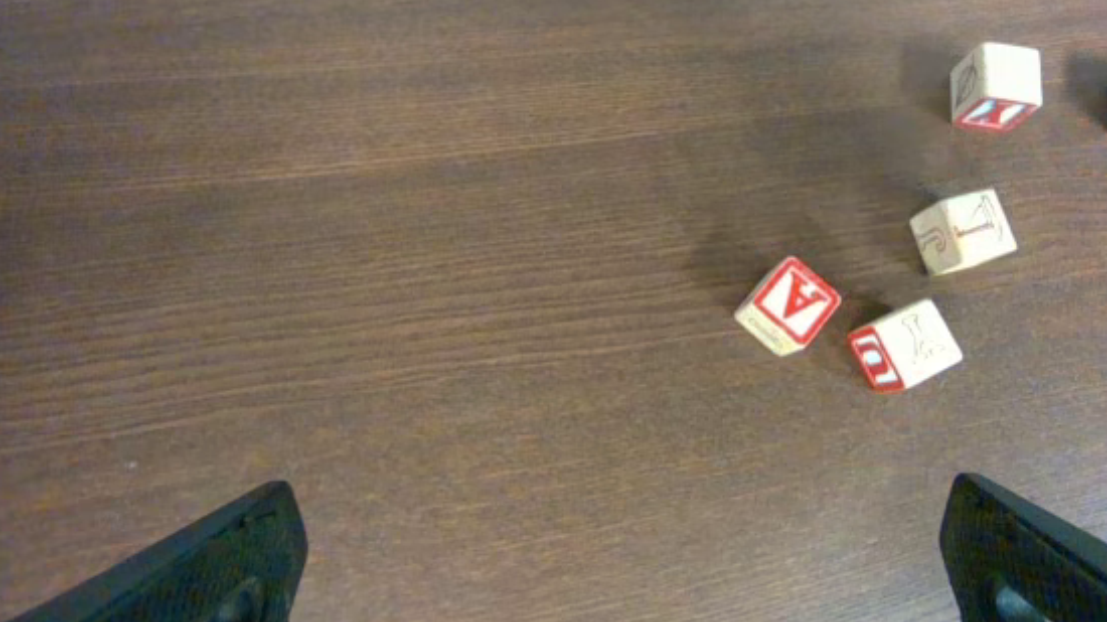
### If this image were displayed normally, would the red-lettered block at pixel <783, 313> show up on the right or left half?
right

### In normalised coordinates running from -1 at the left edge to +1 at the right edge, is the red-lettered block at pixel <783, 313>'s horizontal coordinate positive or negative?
positive

